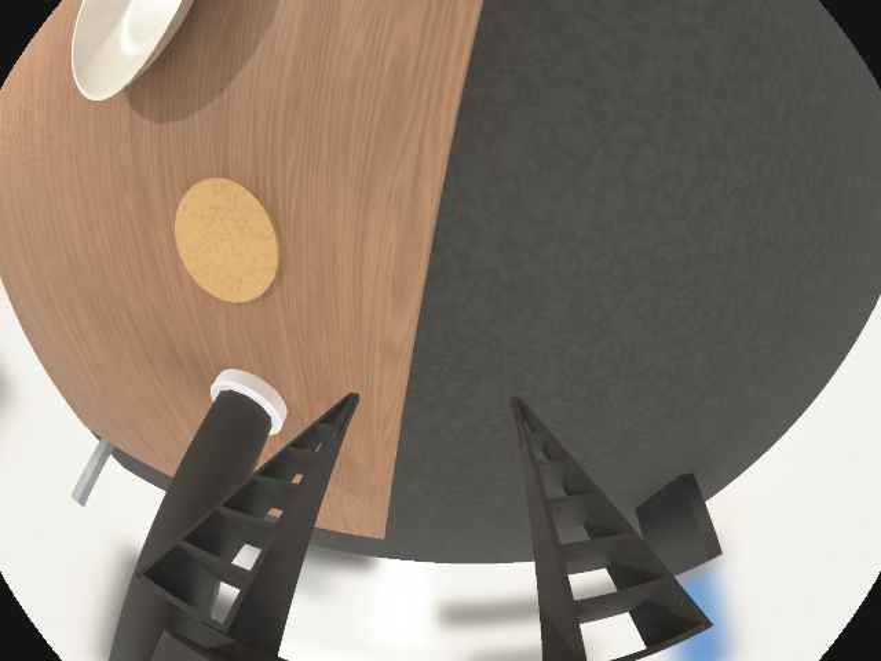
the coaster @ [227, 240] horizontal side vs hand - left
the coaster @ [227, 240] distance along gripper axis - 7 centimetres
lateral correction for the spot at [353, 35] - left
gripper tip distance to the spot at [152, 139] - 28 centimetres
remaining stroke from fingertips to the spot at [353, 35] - 5 centimetres
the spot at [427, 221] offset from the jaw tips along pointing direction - 8 centimetres
